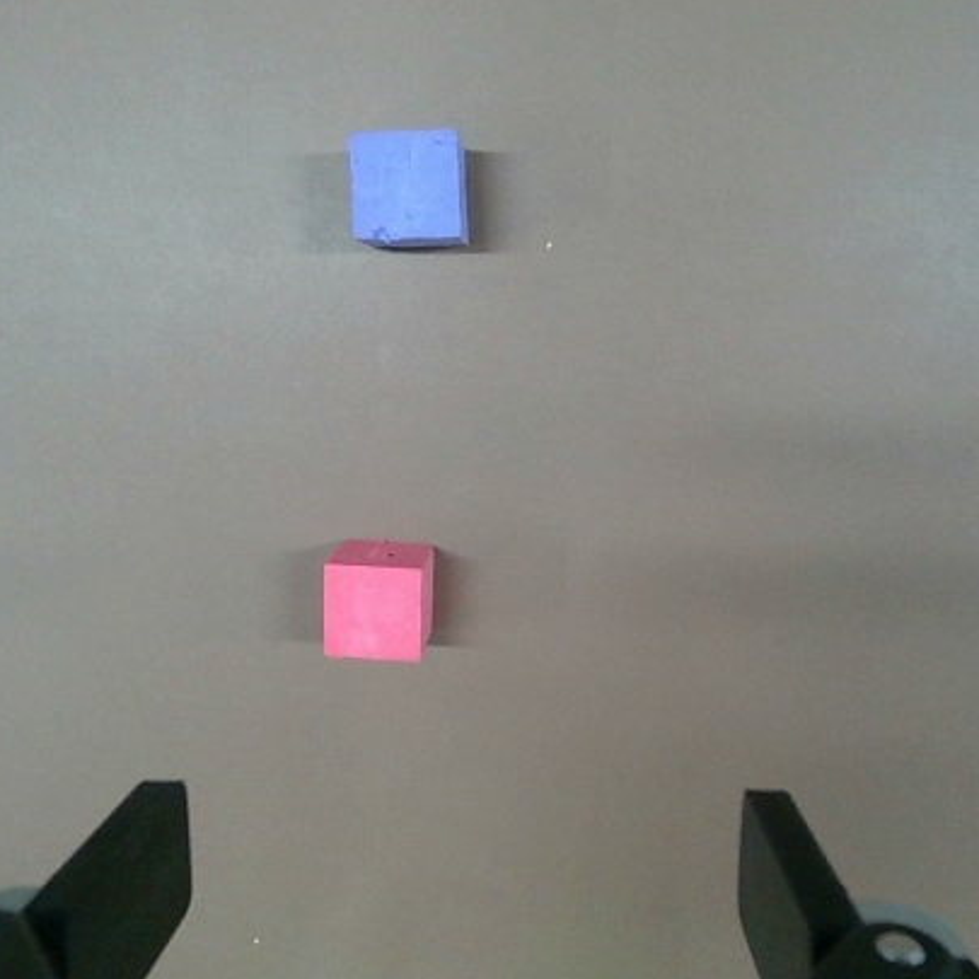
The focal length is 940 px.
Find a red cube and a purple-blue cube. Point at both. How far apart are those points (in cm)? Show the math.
Red cube: pixel (383, 600), depth: about 57.0 cm
Purple-blue cube: pixel (407, 192), depth: about 52.5 cm
Gap across the image: about 23.5 cm
Depth gap = 57.0 - 52.5 = 4.5 cm
Total distance = sqrt(gap across the image^2 + depth gap^2) = sqrt(23.5^2 + 4.5^2) = 23.9 cm
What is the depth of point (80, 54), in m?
0.57
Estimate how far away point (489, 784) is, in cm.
65.4
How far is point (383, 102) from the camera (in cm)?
57.1
